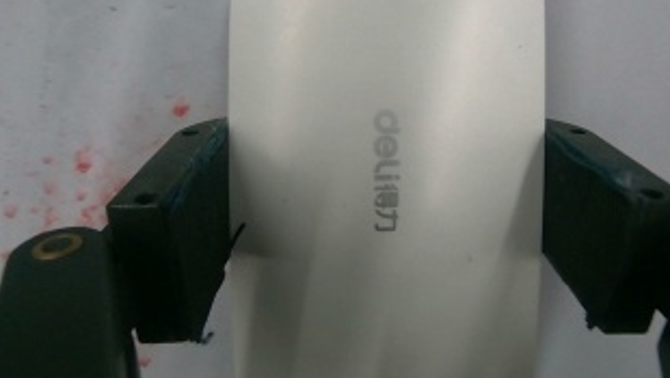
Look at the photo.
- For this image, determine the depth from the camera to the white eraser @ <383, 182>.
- Close to 93 mm.
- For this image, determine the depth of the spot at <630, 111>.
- Close to 123 mm.
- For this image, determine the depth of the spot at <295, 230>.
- Close to 97 mm.
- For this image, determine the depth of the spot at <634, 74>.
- Close to 122 mm.
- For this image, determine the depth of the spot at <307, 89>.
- Close to 95 mm.
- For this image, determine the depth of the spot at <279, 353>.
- Close to 100 mm.
